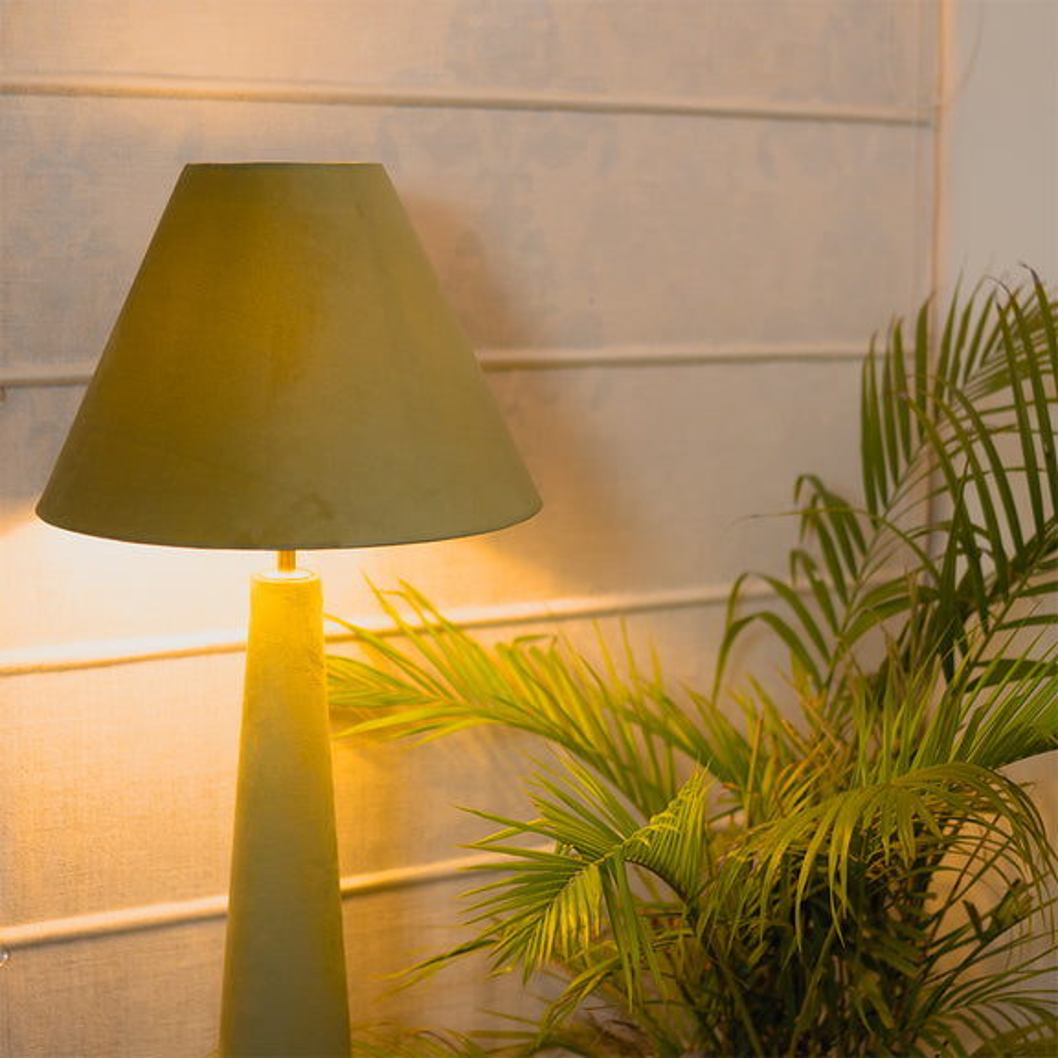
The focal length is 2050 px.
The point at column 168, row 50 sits 6 feet from the camera.
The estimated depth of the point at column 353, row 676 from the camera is 6 feet.
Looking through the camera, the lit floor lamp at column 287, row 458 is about 5 feet away.
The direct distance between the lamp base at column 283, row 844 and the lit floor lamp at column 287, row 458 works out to 1 foot.
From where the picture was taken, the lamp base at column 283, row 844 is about 5 feet away.
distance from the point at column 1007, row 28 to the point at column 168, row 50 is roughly 3 feet
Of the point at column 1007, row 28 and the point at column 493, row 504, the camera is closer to the point at column 493, row 504.
